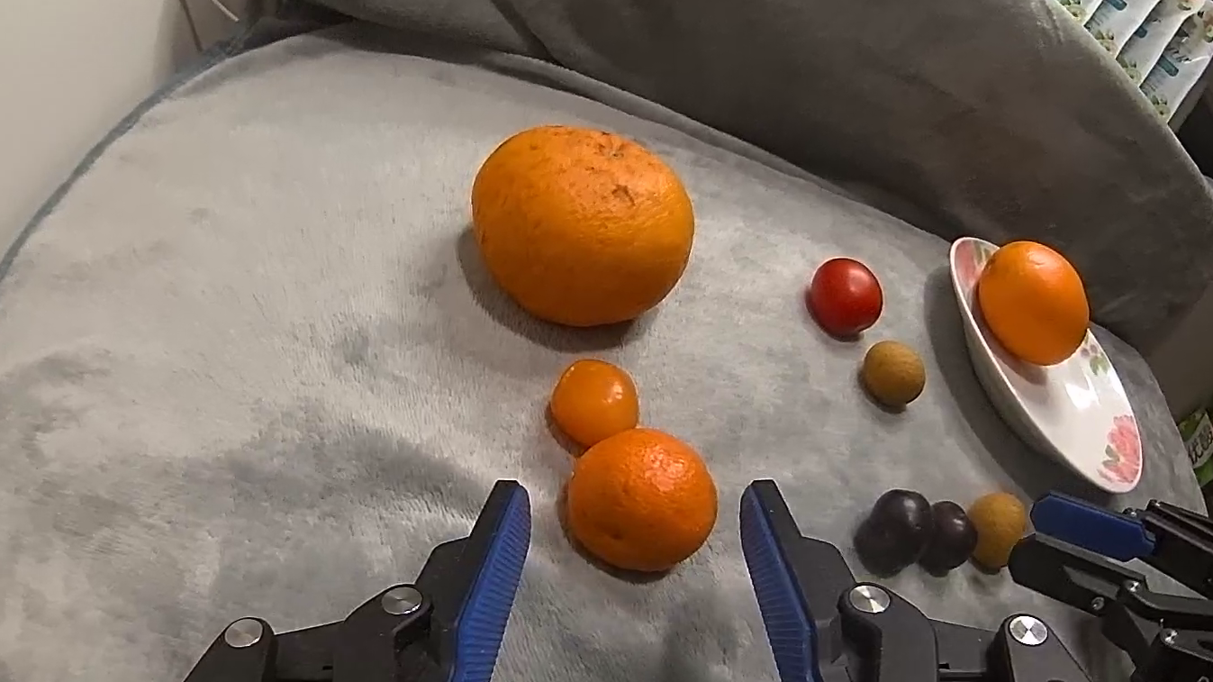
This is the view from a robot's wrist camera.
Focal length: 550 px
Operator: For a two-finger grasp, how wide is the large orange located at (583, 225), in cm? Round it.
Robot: I'd estimate 7 centimeters.
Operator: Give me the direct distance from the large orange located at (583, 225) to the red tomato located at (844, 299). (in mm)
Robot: That's roughly 122 millimeters.
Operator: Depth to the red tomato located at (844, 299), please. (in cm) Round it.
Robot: About 22 centimeters from the camera.
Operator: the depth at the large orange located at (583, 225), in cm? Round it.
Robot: The camera is 15 centimeters from the large orange located at (583, 225).
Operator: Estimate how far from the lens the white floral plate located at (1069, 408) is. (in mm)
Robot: I'd say 268 millimeters.
